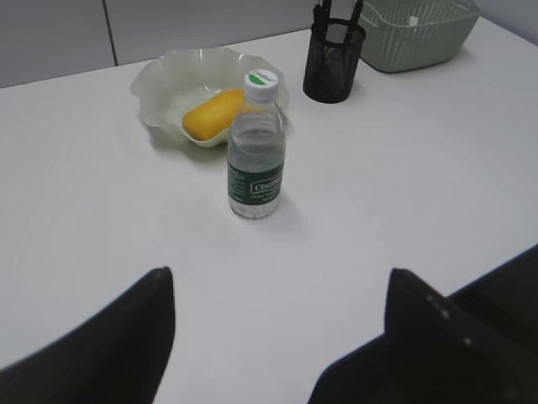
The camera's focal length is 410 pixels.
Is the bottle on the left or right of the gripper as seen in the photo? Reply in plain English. To line up with the bottle, the gripper must shift left.
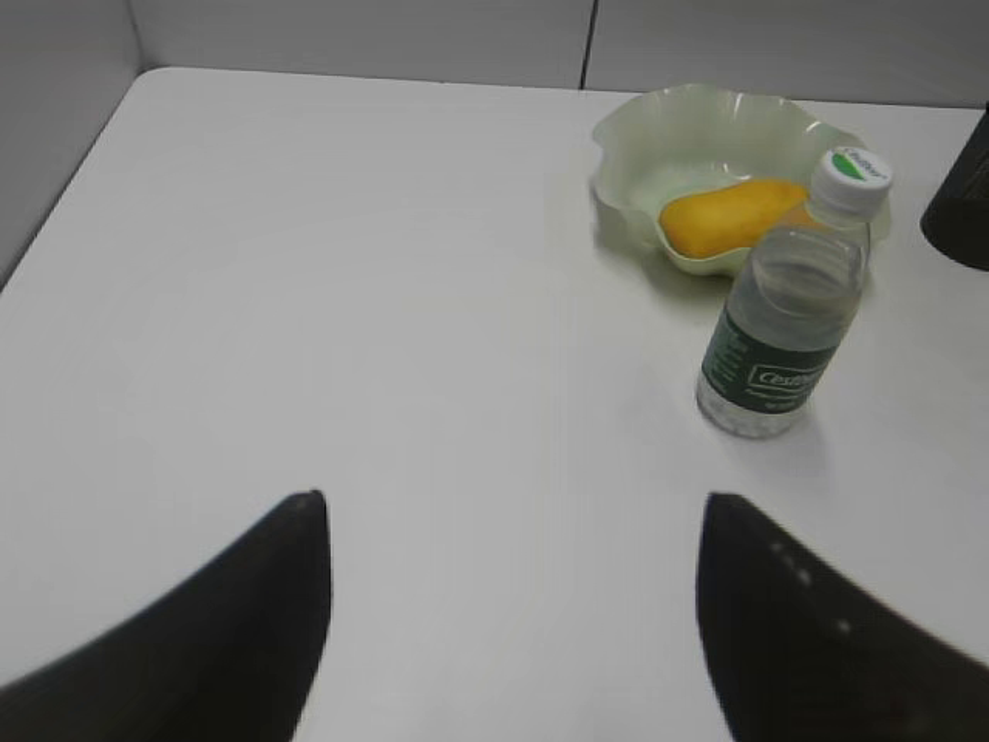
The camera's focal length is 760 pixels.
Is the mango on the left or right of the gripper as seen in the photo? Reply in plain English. To line up with the mango, the gripper must shift right.
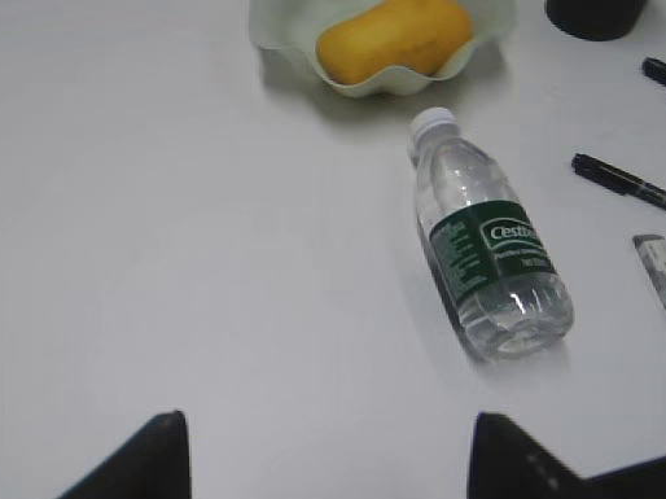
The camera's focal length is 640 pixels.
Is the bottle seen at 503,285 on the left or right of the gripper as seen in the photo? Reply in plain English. To line up with the bottle, the gripper must shift right.
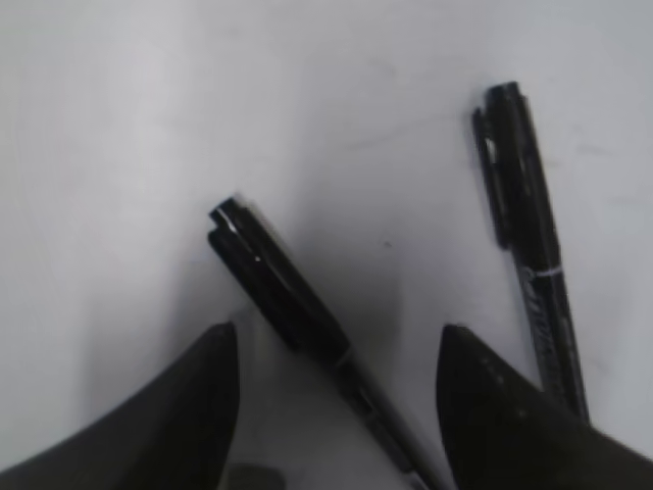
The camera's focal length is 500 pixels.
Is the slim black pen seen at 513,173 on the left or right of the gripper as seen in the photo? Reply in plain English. To line up with the slim black pen seen at 513,173, the gripper must shift right.
